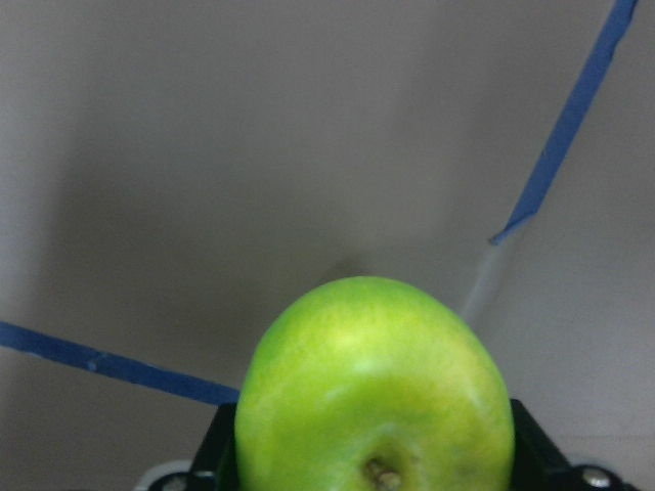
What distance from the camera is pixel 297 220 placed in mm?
184

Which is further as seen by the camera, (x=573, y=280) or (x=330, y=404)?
(x=573, y=280)

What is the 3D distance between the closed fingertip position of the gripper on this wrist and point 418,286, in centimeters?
5.9

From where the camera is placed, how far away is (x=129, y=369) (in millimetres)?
189

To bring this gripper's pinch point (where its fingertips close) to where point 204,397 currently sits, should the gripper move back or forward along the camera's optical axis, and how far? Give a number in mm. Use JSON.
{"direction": "forward", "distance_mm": 35}

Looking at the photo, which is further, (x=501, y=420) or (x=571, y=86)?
(x=571, y=86)

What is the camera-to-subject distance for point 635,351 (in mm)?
213

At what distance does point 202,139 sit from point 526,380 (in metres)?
0.17

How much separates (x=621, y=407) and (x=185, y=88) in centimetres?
23.3

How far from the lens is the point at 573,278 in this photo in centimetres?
20.2

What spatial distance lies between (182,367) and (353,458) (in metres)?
0.09

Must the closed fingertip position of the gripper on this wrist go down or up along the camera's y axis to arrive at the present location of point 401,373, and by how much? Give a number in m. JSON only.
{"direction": "up", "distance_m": 0.024}

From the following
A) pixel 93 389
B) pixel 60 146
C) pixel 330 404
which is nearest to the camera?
pixel 330 404

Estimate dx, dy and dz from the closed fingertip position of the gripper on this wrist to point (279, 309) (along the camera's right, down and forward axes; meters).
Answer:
(-0.033, -0.033, 0.031)

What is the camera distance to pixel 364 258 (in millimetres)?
190

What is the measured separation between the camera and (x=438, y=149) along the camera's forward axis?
0.602ft

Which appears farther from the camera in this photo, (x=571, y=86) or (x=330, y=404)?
(x=571, y=86)

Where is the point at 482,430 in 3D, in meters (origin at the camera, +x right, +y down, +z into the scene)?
(0.040, 0.049, 0.126)

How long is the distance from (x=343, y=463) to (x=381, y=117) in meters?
0.12

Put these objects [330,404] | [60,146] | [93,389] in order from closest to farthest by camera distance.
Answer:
1. [330,404]
2. [60,146]
3. [93,389]

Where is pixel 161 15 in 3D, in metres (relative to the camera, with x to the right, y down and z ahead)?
(-0.058, -0.080, 0.164)

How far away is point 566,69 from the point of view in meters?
0.18

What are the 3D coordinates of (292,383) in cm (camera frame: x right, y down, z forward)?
(-1.0, 3.6, 12.7)

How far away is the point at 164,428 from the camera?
197 millimetres

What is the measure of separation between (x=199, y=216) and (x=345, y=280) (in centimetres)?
6.4

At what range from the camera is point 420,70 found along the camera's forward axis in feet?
0.58

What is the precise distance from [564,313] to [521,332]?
2.1 centimetres
